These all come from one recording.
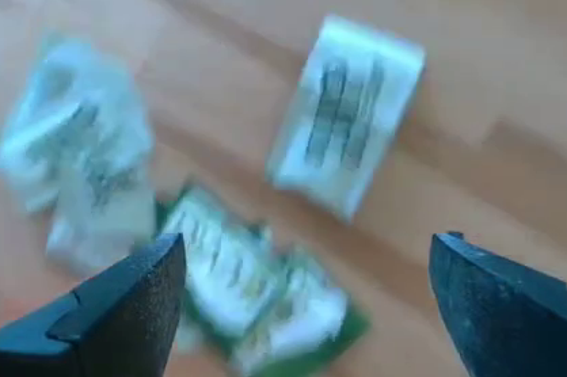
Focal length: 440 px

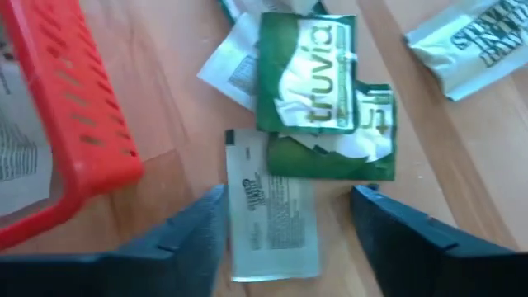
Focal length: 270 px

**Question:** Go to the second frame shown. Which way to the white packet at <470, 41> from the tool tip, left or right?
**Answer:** Right

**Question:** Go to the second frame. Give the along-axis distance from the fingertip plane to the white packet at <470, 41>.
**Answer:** 0.9 cm

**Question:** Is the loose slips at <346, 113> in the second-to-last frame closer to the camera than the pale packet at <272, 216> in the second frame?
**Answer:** No

